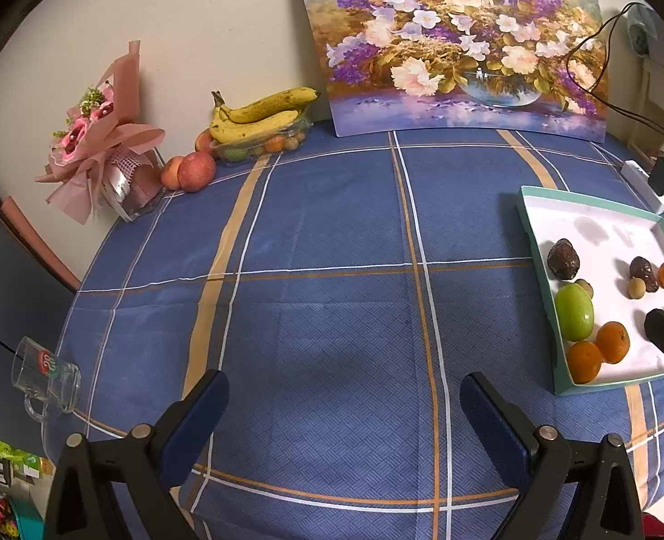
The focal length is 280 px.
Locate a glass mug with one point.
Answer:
(42, 374)

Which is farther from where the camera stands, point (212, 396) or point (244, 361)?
point (244, 361)

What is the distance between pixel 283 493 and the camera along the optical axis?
0.162 m

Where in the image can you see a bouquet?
[96, 151]

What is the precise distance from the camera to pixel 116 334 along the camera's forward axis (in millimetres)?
301

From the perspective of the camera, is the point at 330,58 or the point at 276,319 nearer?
the point at 276,319

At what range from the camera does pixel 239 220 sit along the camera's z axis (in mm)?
367

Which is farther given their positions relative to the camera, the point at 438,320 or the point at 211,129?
the point at 211,129

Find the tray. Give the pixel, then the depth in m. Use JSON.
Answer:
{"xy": [537, 252], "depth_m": 0.213}

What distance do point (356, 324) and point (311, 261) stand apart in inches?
3.51

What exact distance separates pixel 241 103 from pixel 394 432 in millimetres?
593

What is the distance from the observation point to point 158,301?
0.315 metres

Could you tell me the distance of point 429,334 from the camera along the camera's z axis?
0.219 m

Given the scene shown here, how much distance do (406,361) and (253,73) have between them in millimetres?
550

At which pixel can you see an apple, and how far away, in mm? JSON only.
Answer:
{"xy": [196, 171], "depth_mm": 432}

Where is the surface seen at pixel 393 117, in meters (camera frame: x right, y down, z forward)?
(0.103, -0.264, 0.419)

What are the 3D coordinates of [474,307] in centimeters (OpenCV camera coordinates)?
(12.6, 3.2, 22.3)

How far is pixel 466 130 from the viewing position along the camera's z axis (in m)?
0.404

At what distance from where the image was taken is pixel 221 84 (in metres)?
0.438

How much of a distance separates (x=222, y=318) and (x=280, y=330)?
0.072 meters

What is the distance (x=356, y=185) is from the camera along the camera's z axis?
0.354 meters
